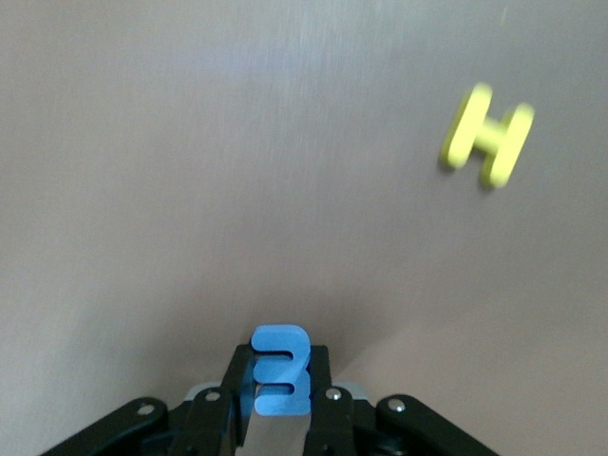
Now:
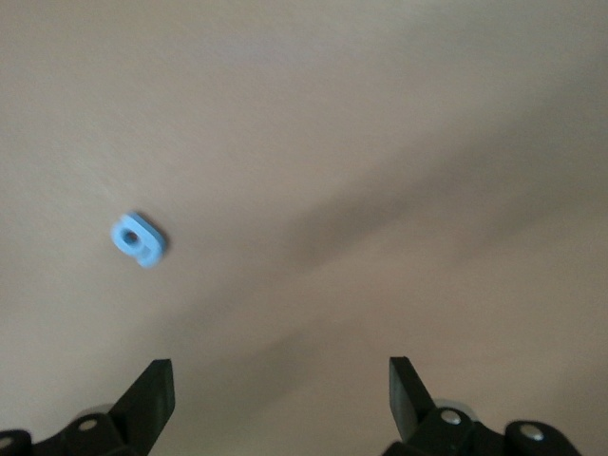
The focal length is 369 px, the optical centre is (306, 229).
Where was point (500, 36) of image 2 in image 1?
[549, 103]
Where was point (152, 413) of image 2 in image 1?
on the gripper
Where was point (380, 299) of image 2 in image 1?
out of view
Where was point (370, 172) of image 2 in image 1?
[459, 315]
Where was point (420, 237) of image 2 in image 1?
[554, 372]
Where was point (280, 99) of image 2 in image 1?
[315, 269]
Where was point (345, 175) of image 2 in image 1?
[429, 331]
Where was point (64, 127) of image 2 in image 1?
[33, 412]
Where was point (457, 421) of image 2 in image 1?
on the gripper
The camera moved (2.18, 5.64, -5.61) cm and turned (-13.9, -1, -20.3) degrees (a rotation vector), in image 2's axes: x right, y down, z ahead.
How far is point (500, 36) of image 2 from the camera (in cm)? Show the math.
Same point in image 1: (549, 103)
Lens distortion: small
With the camera's turn undone = (549, 103) rotated by (13.9, 1, 20.3) degrees = (629, 101)
Parallax in x = 629 - 500 = 129 px
Pixels from centre = 629 - 306 = 323 px
Depth = (focal length * move right - pixels from centre * move ahead) / parallax = (369 * 2.18 - 323 * (-5.61)) / 129 = (804.42 - (-1812.03)) / 129 = 2616.45 / 129 = 20.3 cm
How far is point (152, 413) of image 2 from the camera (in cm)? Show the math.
Same point in image 1: it moves with the camera, so can't triangulate
Estimated depth ≈ 12.8 cm
